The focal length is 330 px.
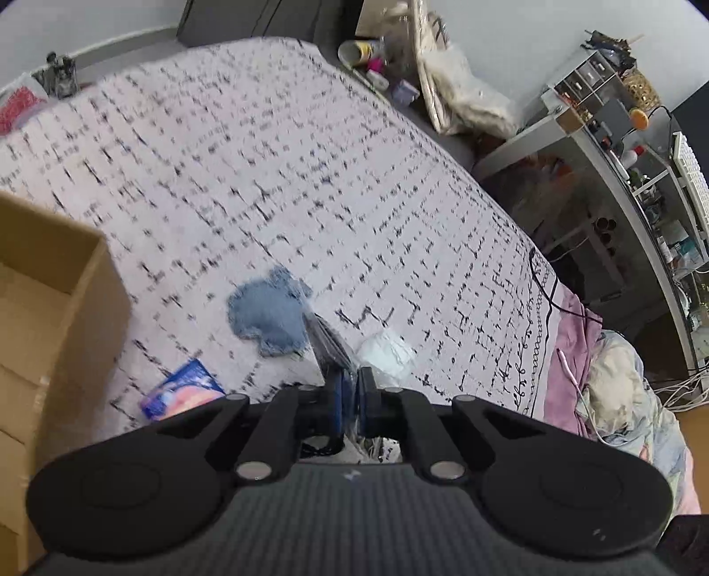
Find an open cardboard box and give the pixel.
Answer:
(49, 288)

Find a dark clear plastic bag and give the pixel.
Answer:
(328,337)

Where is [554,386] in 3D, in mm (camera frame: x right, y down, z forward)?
(302, 134, 413)

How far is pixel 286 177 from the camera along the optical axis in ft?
1.024

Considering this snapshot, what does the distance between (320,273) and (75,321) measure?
0.200 metres

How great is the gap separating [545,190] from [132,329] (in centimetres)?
91.1

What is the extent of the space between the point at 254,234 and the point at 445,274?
21.6cm

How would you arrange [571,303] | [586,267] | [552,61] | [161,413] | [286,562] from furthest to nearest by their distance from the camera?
1. [586,267]
2. [552,61]
3. [571,303]
4. [161,413]
5. [286,562]

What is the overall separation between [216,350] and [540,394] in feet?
1.320

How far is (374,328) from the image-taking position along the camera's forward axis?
28.0cm

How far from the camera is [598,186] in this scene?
67.1cm

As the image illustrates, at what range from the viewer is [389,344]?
250 mm

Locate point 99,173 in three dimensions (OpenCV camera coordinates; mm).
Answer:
(-224, -109, 216)

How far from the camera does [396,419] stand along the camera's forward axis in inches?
3.78

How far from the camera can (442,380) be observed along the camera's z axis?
0.935ft

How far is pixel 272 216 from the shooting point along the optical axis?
11.16 inches

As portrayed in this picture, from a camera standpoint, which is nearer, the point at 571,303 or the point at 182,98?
the point at 182,98

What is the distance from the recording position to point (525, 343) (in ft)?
1.294

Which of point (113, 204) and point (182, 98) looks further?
point (182, 98)
